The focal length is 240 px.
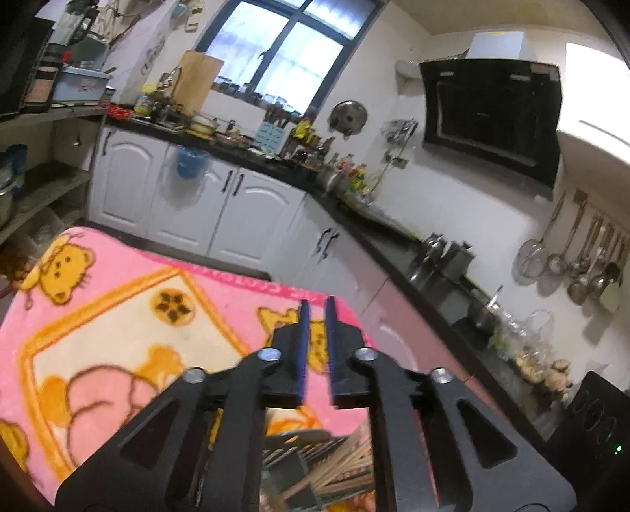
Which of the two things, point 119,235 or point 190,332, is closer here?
point 190,332

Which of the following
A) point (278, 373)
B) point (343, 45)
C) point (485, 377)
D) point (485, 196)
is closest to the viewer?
point (278, 373)

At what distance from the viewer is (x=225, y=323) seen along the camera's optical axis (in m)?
0.425

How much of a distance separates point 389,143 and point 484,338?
1603 mm

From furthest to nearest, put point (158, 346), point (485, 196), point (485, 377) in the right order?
1. point (485, 196)
2. point (485, 377)
3. point (158, 346)

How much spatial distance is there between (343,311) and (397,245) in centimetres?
43.9

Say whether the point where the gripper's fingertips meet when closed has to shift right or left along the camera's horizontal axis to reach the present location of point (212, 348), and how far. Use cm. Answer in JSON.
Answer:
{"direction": "left", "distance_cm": 17.2}

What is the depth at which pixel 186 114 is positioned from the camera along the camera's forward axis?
1.274 m

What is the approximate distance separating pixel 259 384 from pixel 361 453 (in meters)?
0.218

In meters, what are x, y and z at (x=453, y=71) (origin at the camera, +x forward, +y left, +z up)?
(0.844, -0.722, 0.933)

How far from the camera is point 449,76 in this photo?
895 mm

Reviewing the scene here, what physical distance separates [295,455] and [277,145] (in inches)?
70.43

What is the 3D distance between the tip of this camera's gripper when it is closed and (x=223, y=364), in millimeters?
298

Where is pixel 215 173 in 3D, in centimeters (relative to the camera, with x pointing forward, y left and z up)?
(115.1, 52.2, 40.5)

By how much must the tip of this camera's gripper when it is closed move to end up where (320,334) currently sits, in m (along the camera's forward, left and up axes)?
(0.410, -0.014, -0.158)

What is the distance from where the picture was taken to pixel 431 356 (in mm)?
513

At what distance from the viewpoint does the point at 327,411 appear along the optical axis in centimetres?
35.0

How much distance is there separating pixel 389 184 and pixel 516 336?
4.533ft

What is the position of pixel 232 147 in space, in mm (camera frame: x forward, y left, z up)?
(1274, 480, 605)

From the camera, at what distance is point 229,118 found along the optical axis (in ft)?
4.799

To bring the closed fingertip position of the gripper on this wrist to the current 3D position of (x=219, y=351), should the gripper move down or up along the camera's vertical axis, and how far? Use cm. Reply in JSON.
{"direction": "down", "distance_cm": 13.5}

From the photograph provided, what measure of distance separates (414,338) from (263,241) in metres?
1.085

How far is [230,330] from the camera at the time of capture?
417 millimetres

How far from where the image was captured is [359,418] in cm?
35.8

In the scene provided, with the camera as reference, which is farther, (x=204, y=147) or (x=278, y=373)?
(x=204, y=147)

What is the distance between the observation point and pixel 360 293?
0.809 meters

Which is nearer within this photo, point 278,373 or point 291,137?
point 278,373
